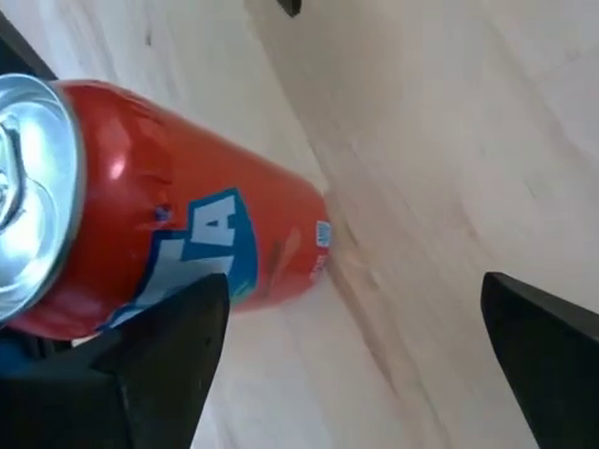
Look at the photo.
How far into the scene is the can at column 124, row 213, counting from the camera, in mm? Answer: 82 millimeters
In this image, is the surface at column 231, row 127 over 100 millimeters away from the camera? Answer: yes
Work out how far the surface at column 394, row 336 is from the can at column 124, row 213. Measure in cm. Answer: 12.7 centimeters
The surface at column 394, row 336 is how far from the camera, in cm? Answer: 17.2 centimeters
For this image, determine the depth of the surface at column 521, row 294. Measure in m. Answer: 0.089 meters
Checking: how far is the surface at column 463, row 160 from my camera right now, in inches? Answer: 6.6 inches
